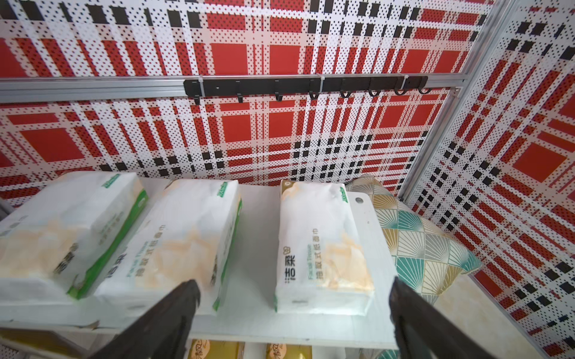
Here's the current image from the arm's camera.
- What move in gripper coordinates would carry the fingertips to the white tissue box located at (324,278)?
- right: 3.0 cm, down: 6.7 cm and forward: 5.8 cm
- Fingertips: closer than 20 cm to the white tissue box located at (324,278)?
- yep
